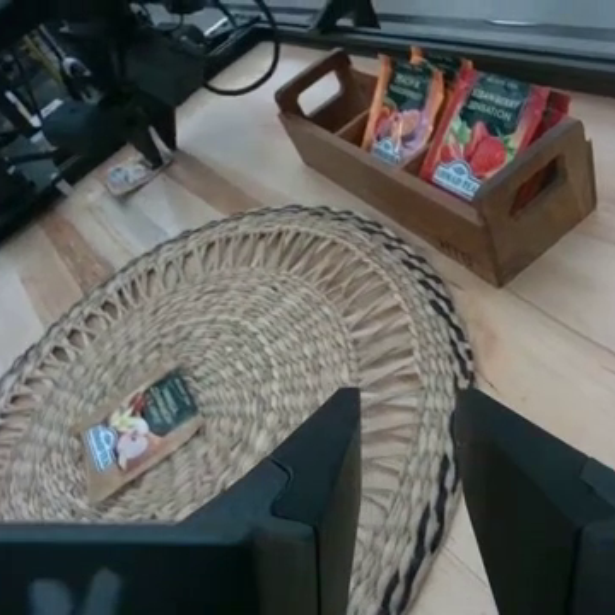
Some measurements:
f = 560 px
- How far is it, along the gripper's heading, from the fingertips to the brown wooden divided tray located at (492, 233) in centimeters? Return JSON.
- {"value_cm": 18.1}
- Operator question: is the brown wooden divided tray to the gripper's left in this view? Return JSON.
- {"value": false}
